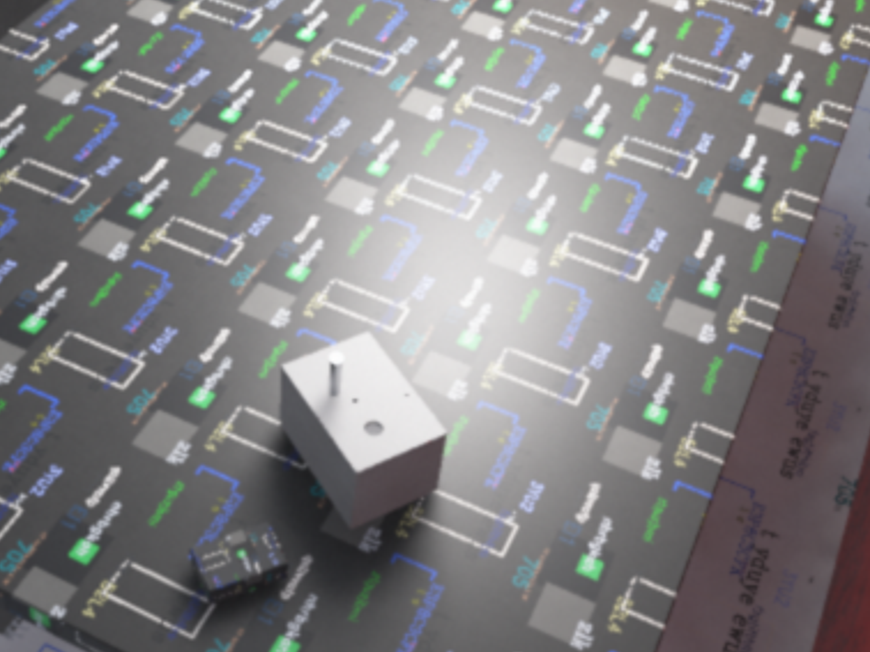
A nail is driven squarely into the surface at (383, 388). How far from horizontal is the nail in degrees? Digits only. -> 90
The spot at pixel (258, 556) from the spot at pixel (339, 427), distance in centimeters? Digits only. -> 12
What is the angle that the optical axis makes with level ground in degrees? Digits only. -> 46
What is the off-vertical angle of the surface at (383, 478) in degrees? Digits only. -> 0
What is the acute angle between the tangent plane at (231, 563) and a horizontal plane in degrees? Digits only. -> 0
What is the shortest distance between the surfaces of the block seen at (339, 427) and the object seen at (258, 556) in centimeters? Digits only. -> 6
